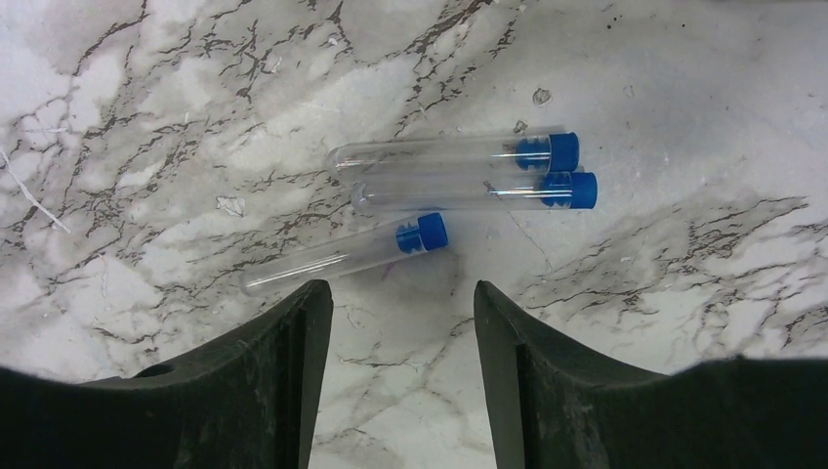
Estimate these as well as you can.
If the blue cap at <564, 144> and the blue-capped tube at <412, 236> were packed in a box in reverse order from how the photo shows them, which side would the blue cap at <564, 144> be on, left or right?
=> left
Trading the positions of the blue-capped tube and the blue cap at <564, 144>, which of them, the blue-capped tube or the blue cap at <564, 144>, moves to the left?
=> the blue cap
